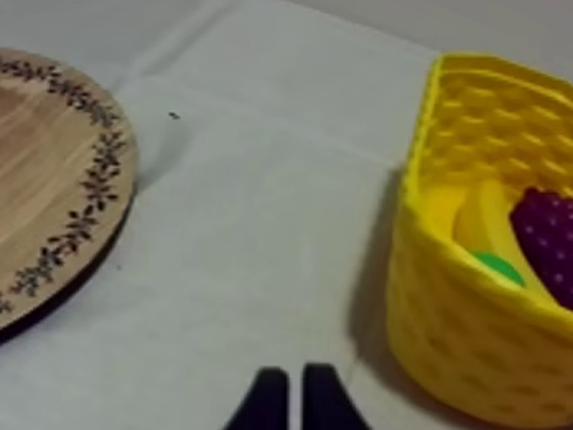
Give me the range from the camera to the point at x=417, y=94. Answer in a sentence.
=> The point at x=417, y=94 appears at a camera distance of 55.0cm.
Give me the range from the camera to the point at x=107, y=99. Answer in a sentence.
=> The point at x=107, y=99 appears at a camera distance of 44.5cm.
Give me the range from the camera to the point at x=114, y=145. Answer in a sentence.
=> The point at x=114, y=145 appears at a camera distance of 41.0cm.
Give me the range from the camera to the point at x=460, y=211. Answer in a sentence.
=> The point at x=460, y=211 appears at a camera distance of 42.2cm.
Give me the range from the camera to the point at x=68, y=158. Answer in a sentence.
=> The point at x=68, y=158 appears at a camera distance of 40.0cm.
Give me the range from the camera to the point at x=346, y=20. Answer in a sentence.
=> The point at x=346, y=20 appears at a camera distance of 63.5cm.
